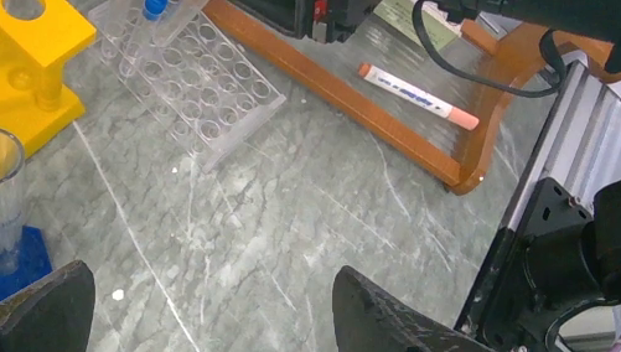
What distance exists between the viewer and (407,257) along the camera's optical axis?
448 millimetres

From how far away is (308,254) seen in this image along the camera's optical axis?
403 mm

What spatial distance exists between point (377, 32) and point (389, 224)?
0.179 metres

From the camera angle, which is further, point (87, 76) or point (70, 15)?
point (87, 76)

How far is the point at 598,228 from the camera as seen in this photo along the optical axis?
0.423m

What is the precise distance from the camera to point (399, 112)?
0.483 metres

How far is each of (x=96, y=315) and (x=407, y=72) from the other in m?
0.343

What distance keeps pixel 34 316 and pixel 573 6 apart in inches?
7.71

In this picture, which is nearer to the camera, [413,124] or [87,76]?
[87,76]

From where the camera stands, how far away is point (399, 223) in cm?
45.7

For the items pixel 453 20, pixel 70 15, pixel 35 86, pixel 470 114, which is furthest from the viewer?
pixel 470 114

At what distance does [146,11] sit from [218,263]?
0.170m

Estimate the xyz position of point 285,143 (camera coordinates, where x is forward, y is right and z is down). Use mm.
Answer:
(431, -21, -26)

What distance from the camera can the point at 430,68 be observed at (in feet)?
1.722

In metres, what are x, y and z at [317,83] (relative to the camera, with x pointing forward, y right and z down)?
(0.439, 0.004, -0.073)

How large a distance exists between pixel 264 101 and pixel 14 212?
10.12 inches

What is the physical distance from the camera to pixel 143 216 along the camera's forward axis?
35.0 cm

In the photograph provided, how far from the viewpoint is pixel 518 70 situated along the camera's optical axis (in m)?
0.528

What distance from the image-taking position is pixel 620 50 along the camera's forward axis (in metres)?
0.217

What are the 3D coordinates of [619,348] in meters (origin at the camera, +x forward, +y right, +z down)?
(0.514, 0.276, 0.158)

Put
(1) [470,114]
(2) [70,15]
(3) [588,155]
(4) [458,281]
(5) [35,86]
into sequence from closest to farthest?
(2) [70,15] < (5) [35,86] < (4) [458,281] < (1) [470,114] < (3) [588,155]

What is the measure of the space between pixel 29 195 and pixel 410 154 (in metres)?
0.299

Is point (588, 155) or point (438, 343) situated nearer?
point (438, 343)
